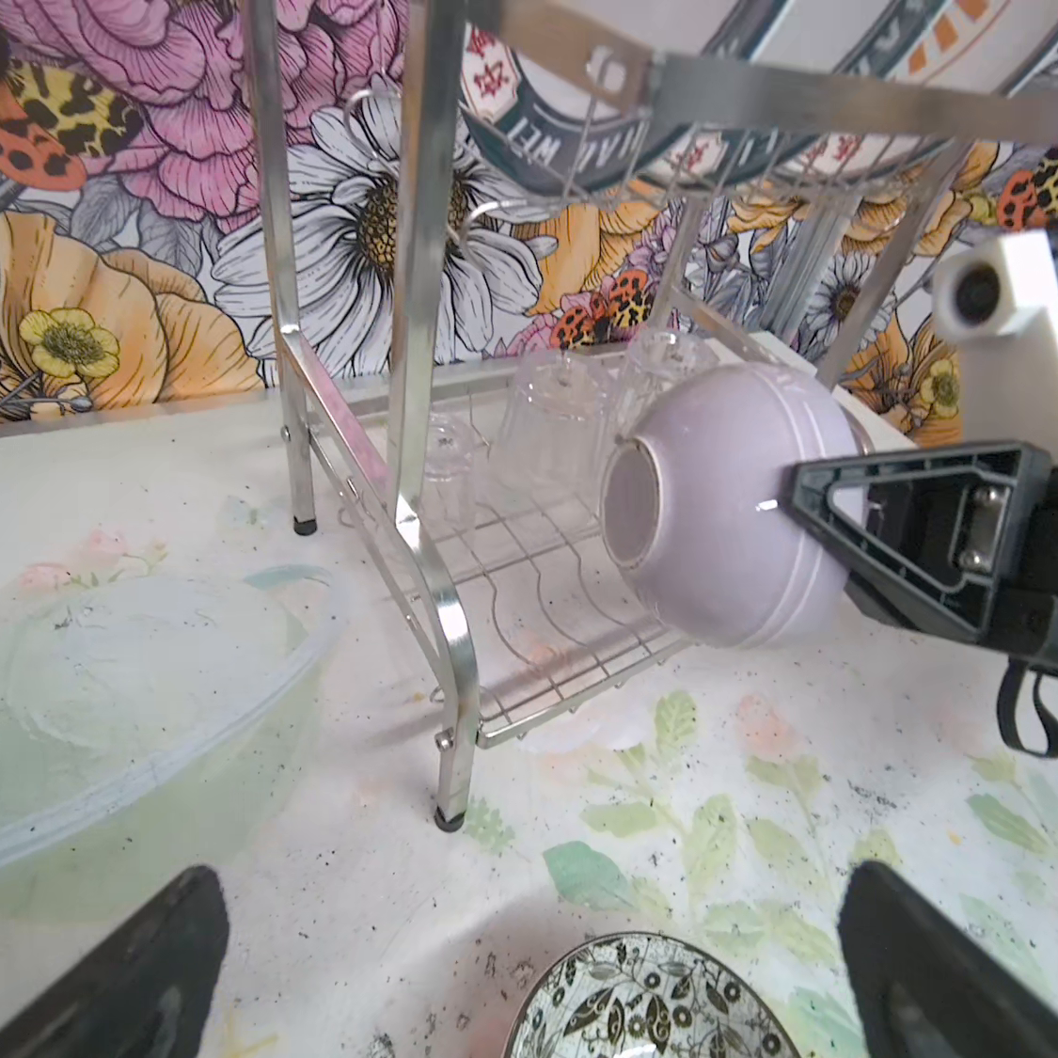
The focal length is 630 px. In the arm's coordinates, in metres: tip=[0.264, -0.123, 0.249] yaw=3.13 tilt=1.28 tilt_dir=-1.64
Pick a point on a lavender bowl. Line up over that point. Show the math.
Lavender bowl: at (723, 528)
Going straight down, the gripper lands: below the picture
Error right in the picture ≈ 0.077 m
Error up in the picture ≈ 0.136 m
Picture right, in the arm's axes = (cos(yaw), sin(yaw)) = (cos(3.13), sin(3.13)) = (-1.000, 0.012)
Picture up, in the arm's axes = (-sin(yaw), cos(yaw)) = (-0.012, -1.000)
Move = error right * picture right + error up * picture up = 0.077 * (-1.000, 0.012) + 0.136 * (-0.012, -1.000) = (-0.079, -0.135) m
Goal = tip + move = (0.264, -0.123) + (-0.079, -0.135) = (0.185, -0.258) m
Length of the move = sqrt((-0.079)^2 + (-0.135)^2) = 0.156 m
Lined up to begin with (within 0.02 m)? 0.156 >= 0.02, so no
